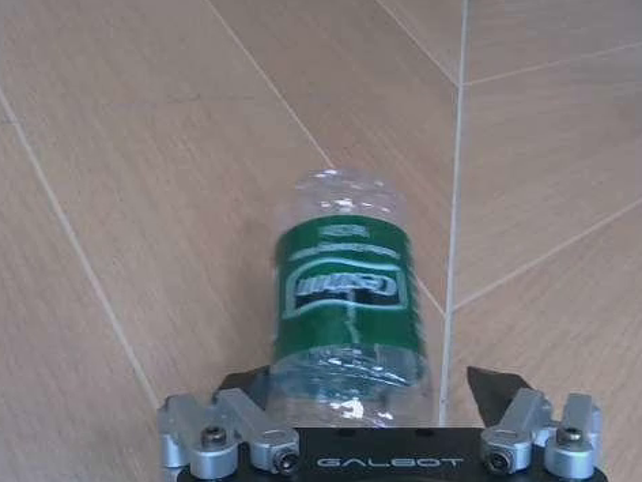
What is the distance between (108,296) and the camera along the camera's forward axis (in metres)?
0.225

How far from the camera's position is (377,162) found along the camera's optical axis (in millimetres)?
316

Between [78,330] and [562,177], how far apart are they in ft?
1.015

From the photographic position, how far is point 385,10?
1.357ft

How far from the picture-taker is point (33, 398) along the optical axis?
19.6 cm

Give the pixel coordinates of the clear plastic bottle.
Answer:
[350, 316]

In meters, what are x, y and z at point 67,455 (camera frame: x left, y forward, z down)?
(0.089, 0.188, 0.076)

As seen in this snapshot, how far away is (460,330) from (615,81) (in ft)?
1.071

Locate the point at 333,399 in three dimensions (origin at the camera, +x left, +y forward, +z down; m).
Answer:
(-0.004, 0.164, 0.050)

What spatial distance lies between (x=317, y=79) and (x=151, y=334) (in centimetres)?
19.9

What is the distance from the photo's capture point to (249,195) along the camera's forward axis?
0.275 m

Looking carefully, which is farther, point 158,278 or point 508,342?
point 508,342

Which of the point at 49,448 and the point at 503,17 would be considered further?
the point at 503,17

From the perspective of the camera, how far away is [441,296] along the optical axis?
27.2cm

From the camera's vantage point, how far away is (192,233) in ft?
0.830

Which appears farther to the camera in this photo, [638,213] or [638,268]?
[638,213]

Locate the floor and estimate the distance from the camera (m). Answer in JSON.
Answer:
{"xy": [93, 132], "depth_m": 0.271}

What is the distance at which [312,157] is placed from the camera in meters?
0.304

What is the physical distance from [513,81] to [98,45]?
0.958 ft
